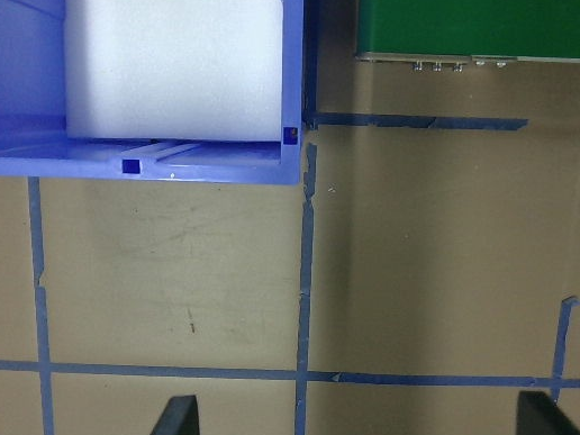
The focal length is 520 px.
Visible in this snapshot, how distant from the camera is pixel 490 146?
1.422 ft

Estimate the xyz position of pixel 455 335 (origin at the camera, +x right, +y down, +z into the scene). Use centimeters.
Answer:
(15.1, 10.8, 46.7)

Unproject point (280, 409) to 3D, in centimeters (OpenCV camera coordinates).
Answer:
(-0.9, 18.1, 49.1)

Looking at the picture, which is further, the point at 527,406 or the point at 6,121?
the point at 6,121

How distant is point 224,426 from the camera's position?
497 mm

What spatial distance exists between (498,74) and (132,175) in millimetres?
302

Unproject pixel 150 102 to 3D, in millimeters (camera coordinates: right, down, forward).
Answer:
(-109, -90, 413)

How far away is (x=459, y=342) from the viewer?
1.536 feet

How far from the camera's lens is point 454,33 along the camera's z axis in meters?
0.353

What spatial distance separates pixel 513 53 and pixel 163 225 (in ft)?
1.020

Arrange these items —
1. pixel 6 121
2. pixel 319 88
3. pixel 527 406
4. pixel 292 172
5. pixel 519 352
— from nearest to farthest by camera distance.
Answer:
pixel 527 406, pixel 292 172, pixel 6 121, pixel 319 88, pixel 519 352

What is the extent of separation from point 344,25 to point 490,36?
12.1cm

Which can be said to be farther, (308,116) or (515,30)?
(308,116)

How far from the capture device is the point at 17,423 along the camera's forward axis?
0.508 m

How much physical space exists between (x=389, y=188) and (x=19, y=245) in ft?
1.083

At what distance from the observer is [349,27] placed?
422 millimetres

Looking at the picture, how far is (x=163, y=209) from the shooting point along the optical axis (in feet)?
1.508

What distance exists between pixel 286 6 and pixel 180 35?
5.43 inches

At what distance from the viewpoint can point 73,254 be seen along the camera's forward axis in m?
0.472

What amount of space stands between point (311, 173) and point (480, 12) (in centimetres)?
17.9

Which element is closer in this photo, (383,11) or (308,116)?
(383,11)

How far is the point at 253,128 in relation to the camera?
412mm

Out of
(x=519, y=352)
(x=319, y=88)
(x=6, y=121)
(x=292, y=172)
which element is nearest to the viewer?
(x=292, y=172)
